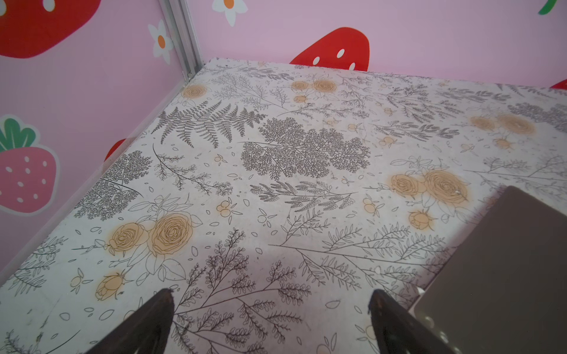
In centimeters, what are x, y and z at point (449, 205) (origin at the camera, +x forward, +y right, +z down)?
(19.7, 17.3, 2.0)

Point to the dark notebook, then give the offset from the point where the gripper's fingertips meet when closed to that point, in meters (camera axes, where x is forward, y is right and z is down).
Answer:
[505,263], offset (0.054, 0.173, 0.006)

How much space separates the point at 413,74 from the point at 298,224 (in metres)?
0.360

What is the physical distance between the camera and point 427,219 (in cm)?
18.8

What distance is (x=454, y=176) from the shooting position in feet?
0.714

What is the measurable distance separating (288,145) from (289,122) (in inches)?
1.78

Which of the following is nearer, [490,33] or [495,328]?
[495,328]

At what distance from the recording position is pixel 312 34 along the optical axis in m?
0.350

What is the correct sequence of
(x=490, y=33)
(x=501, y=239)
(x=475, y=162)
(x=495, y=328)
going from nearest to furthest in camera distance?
(x=495, y=328) < (x=501, y=239) < (x=475, y=162) < (x=490, y=33)

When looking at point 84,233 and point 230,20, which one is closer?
point 84,233

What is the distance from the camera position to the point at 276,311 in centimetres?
14.8

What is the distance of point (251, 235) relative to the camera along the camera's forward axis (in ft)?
0.598

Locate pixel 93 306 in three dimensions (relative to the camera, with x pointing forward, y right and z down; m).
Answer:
(0.153, -0.141, 0.089)

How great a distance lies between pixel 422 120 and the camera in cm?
27.7

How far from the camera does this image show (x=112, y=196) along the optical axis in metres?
0.214

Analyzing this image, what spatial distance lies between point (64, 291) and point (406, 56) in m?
0.525

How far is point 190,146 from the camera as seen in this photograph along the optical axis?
25.5 centimetres
